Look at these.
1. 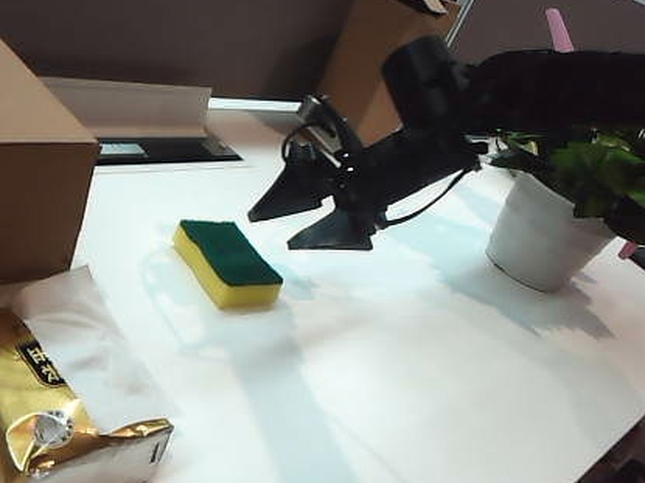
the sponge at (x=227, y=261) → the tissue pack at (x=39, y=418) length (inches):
12
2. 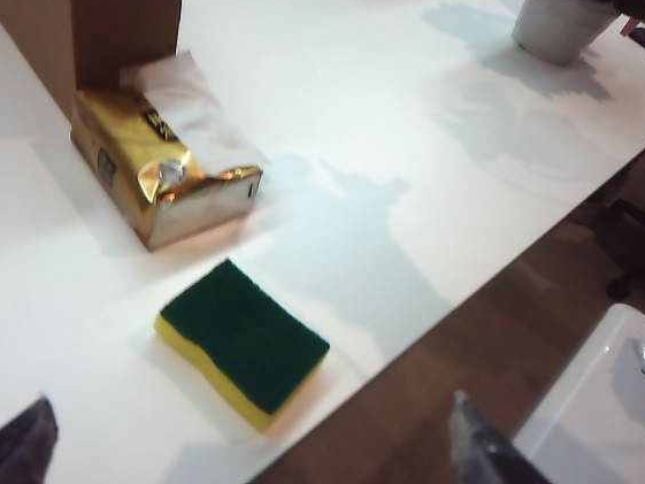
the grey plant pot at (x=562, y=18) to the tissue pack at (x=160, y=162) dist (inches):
29
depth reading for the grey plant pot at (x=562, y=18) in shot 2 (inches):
33
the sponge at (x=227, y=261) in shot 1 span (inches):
5
